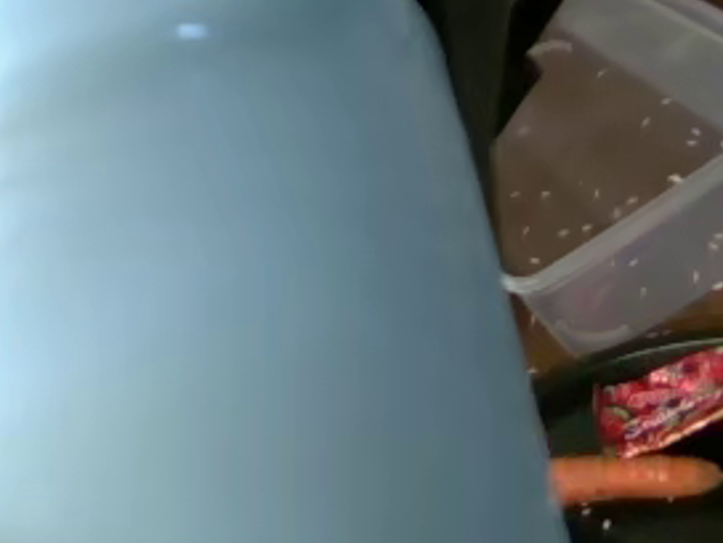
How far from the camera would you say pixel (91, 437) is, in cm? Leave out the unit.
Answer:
6.7
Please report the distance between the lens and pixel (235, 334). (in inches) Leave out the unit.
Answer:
2.8
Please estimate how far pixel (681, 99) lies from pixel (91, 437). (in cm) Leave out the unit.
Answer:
62.0
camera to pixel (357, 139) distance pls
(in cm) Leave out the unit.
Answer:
8.6
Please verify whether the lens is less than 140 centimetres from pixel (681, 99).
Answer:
yes
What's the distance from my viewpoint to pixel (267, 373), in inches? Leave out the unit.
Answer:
2.8
